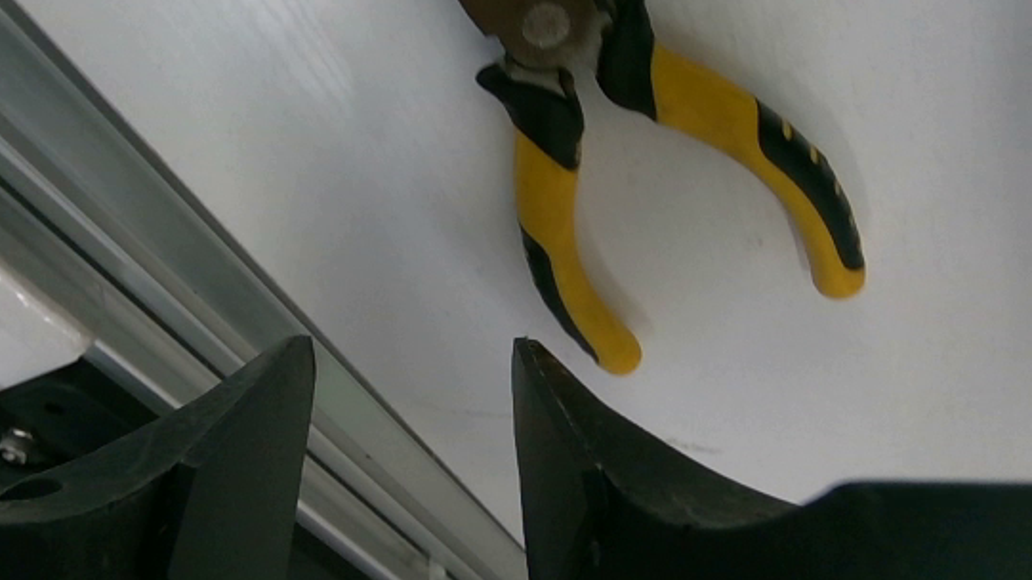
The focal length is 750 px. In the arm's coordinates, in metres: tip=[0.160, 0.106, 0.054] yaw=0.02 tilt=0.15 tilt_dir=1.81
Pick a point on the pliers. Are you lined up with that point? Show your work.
Pliers: at (533, 4)
Going straight down, the gripper lands at: (422, 208)
Error right in the image ≈ 0.022 m
Error up in the image ≈ 0.057 m
Image right, in the arm's axes = (cos(yaw), sin(yaw)) = (cos(0.02), sin(0.02)) = (1.000, 0.020)
Image up, in the arm's axes = (-sin(yaw), cos(yaw)) = (-0.020, 1.000)
Move = error right × image right + error up × image up = 0.022 × (1.000, 0.020) + 0.057 × (-0.020, 1.000) = (0.021, 0.057) m
Target = tip + move = (0.160, 0.106) + (0.021, 0.057) = (0.181, 0.163) m
Length of the move = √(0.021² + 0.057²) = 0.061 m
Lined up (within 0.02 m)? 0.061 ≥ 0.02, so no
